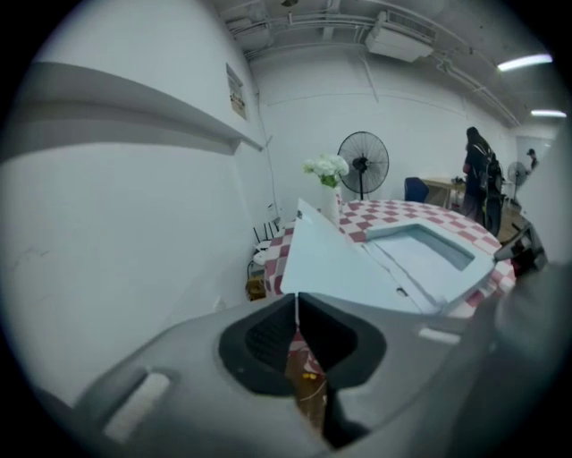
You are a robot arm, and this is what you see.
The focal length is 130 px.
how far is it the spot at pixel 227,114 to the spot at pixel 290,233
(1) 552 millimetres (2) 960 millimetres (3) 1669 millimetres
2
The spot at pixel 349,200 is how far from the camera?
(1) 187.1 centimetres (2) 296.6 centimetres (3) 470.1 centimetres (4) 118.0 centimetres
1
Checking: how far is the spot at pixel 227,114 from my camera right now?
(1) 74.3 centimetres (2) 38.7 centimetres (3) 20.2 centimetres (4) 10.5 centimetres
1
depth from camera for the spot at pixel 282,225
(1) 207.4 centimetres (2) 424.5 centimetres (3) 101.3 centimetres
1
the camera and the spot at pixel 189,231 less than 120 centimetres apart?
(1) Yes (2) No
1
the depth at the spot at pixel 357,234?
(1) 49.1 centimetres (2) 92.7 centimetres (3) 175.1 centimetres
1
